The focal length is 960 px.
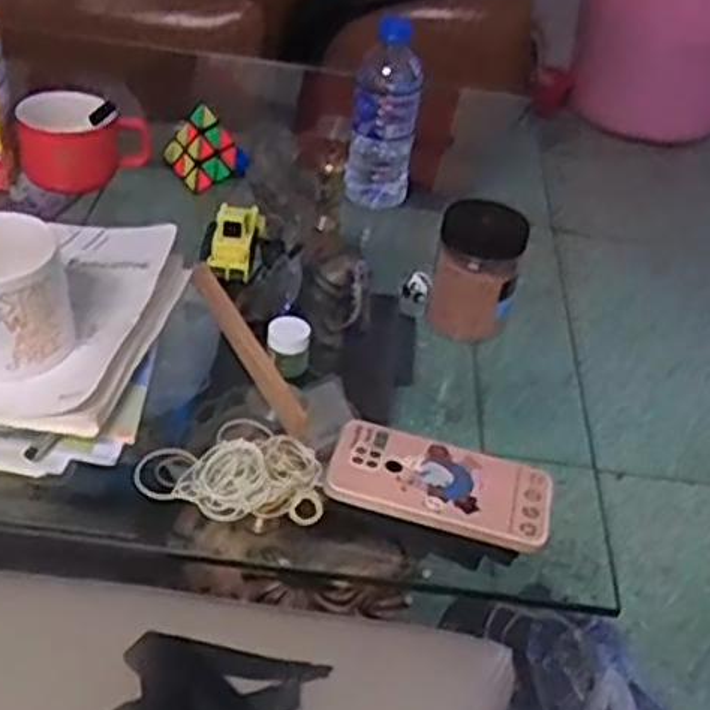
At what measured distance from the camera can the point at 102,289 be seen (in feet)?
2.60

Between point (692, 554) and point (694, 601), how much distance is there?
0.09m

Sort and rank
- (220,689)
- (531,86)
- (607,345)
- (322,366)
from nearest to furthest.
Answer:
(220,689), (322,366), (607,345), (531,86)

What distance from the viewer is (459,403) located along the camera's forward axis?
4.845ft

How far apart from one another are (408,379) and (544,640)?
2.022ft

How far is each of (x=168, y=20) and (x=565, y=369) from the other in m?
0.90

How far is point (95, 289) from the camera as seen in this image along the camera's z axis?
2.604ft

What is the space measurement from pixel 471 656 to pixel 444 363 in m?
0.82

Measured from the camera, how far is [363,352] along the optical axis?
1.47 m

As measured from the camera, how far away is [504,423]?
1477 mm

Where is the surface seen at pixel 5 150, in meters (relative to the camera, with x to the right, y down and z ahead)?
(-0.354, -0.207, 0.980)

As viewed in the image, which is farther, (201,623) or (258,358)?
(258,358)

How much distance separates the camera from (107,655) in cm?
60.1

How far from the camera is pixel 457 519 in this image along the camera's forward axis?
2.112 ft

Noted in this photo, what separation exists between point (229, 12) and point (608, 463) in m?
0.99

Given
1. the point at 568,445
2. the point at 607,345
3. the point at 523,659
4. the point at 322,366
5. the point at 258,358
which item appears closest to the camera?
the point at 258,358

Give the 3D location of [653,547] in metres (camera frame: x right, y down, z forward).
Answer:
(0.405, 0.261, 1.287)

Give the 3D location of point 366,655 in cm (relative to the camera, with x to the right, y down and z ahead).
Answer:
(0.8, 20.2, 63.6)

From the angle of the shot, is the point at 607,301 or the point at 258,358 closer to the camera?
the point at 258,358

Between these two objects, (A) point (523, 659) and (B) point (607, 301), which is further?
(B) point (607, 301)

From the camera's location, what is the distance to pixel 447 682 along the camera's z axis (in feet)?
2.10

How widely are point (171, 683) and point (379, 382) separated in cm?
93.4

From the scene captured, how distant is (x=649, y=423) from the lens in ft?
4.95
